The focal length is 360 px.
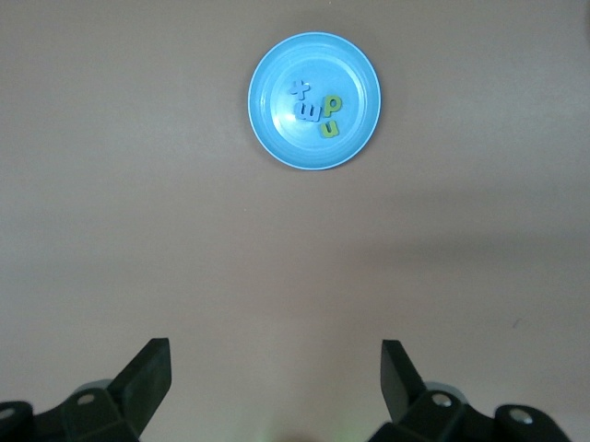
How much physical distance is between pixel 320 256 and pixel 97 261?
396 mm

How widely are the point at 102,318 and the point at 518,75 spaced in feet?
2.638

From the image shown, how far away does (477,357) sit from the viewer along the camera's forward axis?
61.8 cm

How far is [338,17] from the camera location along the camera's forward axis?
532 millimetres

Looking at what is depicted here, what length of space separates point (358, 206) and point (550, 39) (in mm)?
370

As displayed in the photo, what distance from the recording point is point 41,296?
2.138 feet

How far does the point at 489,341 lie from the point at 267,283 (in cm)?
39.6

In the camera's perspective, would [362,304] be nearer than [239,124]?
No

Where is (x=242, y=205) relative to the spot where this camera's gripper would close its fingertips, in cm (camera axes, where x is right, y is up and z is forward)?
(-8.1, 9.4, 43.1)

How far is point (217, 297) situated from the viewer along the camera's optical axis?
63.0cm

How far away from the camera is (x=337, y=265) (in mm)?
604

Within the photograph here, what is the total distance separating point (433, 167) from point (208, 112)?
1.208 ft

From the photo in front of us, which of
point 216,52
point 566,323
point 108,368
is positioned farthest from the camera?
point 108,368

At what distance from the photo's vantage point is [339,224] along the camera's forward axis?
59.0 cm

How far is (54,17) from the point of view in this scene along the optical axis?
55.8cm

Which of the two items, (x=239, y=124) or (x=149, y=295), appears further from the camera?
(x=149, y=295)

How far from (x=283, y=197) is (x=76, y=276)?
403mm

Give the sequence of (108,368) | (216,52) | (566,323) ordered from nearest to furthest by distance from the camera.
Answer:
(216,52) < (566,323) < (108,368)

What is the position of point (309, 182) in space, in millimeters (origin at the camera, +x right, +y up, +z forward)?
(18, 68, 581)

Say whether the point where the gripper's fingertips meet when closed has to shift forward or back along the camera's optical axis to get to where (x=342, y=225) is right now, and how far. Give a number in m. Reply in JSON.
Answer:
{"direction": "forward", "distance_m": 0.426}

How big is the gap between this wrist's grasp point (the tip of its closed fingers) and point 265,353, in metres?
0.511

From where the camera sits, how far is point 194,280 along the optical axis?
0.626 m

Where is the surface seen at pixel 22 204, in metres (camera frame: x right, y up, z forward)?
(-0.483, 0.035, 0.620)

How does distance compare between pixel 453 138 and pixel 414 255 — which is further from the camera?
pixel 414 255

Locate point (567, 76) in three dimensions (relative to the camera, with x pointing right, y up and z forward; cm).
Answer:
(40.0, 22.0, 52.6)

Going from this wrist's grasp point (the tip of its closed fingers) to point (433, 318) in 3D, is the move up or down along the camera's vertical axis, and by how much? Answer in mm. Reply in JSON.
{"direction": "down", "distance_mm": 98}

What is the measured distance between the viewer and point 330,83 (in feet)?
1.785
